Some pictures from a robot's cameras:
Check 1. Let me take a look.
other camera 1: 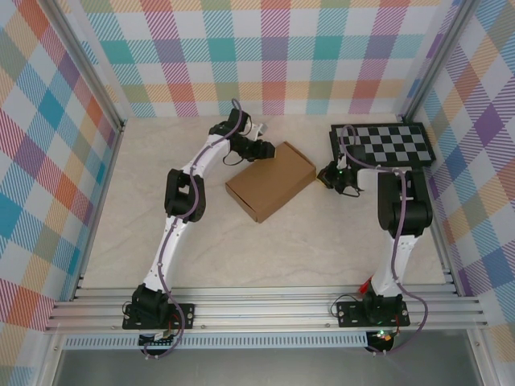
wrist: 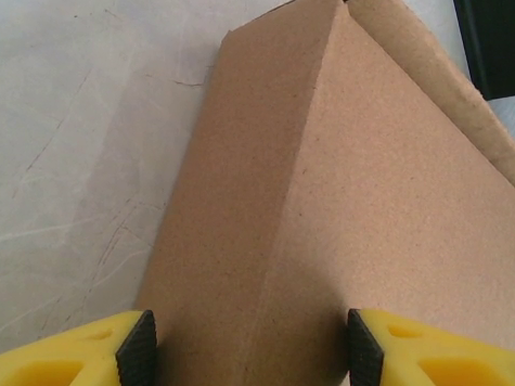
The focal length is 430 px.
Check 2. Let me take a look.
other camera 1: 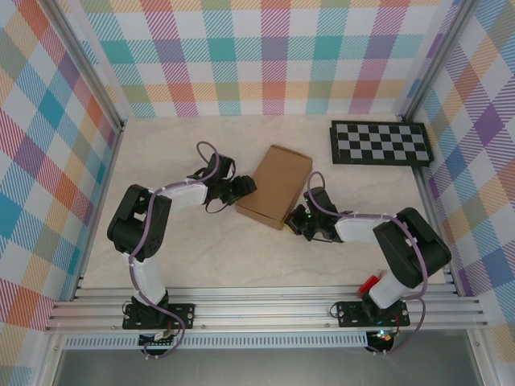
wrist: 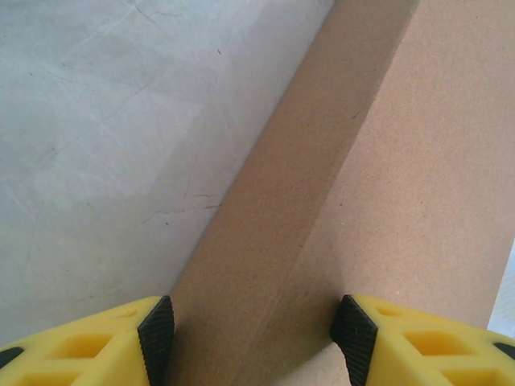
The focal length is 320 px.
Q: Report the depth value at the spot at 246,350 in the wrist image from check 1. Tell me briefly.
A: The depth is 75 mm.
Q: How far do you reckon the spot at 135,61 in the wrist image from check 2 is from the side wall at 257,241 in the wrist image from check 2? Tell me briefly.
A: Roughly 66 mm in a straight line.
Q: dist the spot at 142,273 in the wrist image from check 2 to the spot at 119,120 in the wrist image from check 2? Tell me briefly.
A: I'd say 50 mm.
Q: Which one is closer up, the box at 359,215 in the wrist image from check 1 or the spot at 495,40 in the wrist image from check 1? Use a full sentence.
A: That would be the box at 359,215 in the wrist image from check 1.
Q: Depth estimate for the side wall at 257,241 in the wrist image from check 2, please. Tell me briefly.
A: Roughly 95 mm from the viewpoint.
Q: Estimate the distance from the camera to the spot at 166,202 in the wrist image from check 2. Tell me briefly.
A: The depth is 108 mm.
